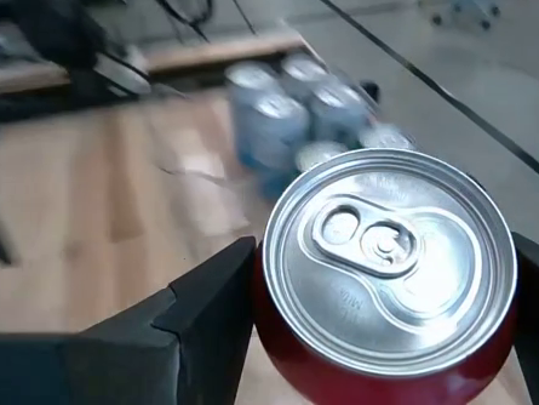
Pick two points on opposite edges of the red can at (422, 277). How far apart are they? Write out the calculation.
True span ~ 5.7 cm
Edges: (254, 277), (516, 277)
Span in pixels = 516 - 254 = 262 px
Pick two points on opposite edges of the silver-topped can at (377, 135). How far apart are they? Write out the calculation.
True span ~ 4.8 cm
Edges: (359, 134), (407, 137)
Span in pixels = sqrt((407 - 359)**2 + (137 - 134)**2) = 48 px
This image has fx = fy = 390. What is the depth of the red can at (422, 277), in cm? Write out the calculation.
Distance from the camera = focal length * true span / span in pixels = 390 * 5.7 / 262 = 8.5 cm
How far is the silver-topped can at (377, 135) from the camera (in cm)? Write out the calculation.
Distance from the camera = focal length * true span / span in pixels = 390 * 4.8 / 48 = 39.0 cm
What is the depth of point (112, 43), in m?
0.641
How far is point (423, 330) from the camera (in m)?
0.078
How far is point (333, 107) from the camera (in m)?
0.427
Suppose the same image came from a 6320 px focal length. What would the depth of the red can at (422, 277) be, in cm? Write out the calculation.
Distance from the camera = focal length * true span / span in pixels = 6320 * 5.7 / 262 = 137.5 cm
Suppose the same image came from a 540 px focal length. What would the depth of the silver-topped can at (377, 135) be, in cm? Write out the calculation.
Distance from the camera = focal length * true span / span in pixels = 540 * 4.8 / 48 = 54.0 cm
